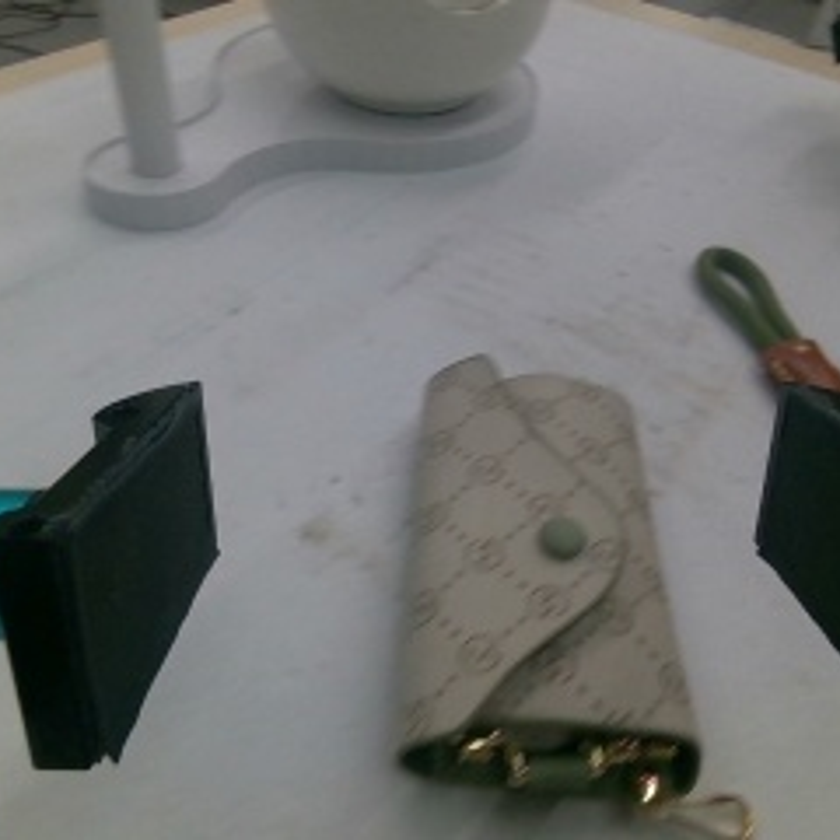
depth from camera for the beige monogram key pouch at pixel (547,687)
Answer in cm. 15.2 centimetres
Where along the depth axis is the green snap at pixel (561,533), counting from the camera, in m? 0.169 metres
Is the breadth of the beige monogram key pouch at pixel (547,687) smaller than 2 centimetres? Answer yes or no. No
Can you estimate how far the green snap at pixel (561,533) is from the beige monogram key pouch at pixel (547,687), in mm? 34 millimetres
